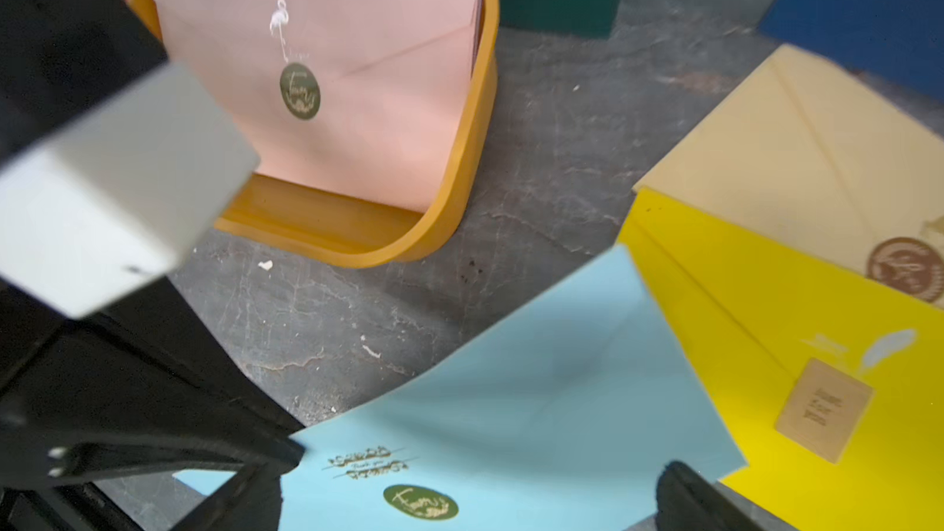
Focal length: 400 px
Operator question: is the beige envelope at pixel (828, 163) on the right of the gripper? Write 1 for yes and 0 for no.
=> 1
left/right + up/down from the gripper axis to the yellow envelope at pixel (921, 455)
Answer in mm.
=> right: 198, then down: 61
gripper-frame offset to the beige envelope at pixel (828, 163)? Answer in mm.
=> right: 178, then up: 40, then forward: 134
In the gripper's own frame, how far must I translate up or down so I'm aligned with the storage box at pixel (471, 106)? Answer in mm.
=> up: 65
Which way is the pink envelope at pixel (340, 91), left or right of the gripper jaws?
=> left
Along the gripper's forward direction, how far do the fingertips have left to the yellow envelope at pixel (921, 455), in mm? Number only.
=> 57
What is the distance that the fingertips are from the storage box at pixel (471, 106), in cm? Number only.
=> 14.3
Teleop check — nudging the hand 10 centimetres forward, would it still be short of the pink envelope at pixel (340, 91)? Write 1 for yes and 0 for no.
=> 1
